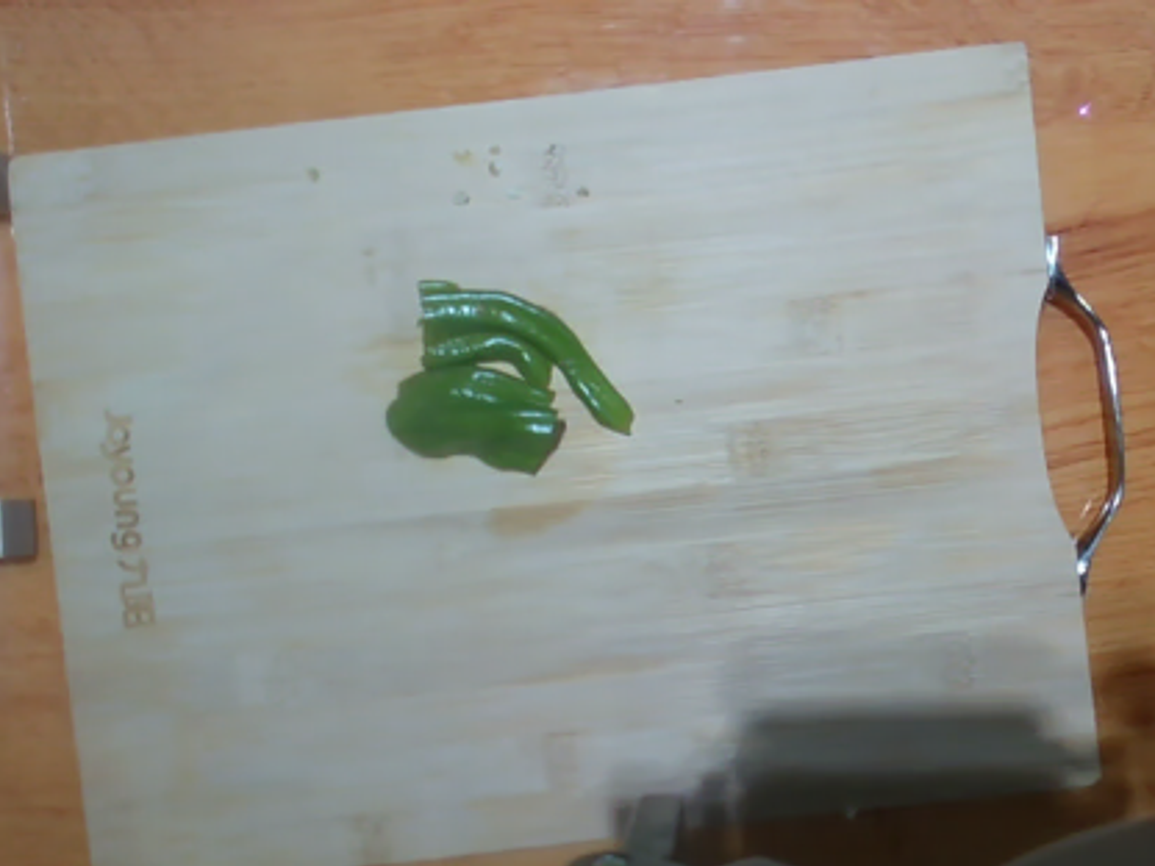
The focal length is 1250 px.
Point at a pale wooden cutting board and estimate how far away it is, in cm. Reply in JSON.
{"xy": [445, 650], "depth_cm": 41.3}
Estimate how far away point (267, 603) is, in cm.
41.2
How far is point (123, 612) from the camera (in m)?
0.41
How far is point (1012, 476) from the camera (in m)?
0.41
